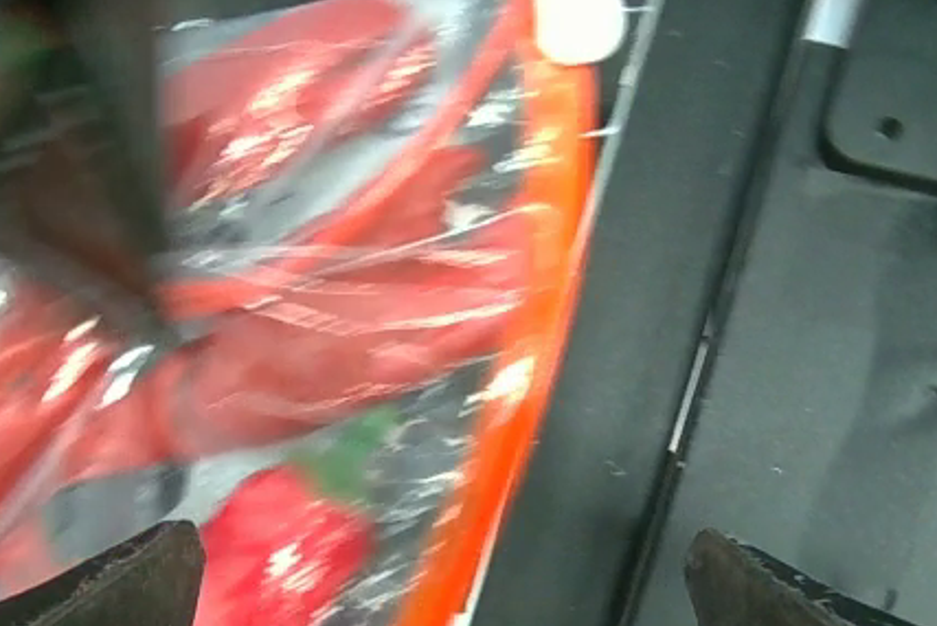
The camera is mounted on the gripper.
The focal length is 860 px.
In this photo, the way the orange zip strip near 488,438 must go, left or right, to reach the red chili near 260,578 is left.
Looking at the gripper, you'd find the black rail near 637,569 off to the right in this shot.
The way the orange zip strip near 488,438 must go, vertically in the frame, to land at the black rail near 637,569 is down.
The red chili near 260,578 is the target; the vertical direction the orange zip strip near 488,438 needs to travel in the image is down.
